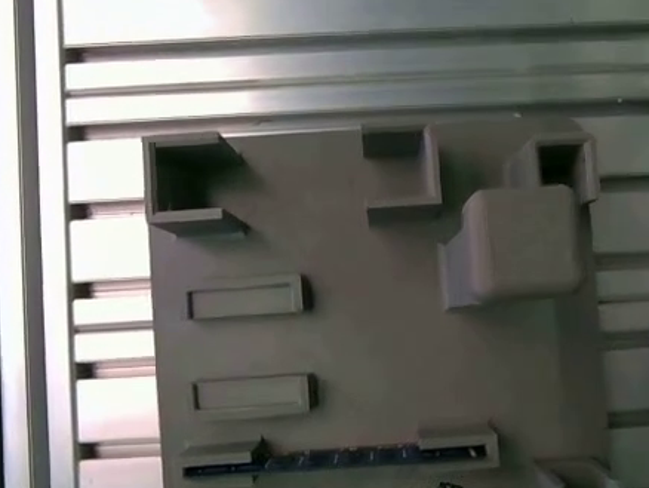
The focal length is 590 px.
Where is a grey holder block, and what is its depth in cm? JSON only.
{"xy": [516, 248], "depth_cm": 14.9}
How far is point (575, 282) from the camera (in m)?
0.149
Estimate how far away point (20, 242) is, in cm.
29.0
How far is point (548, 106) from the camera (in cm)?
29.8
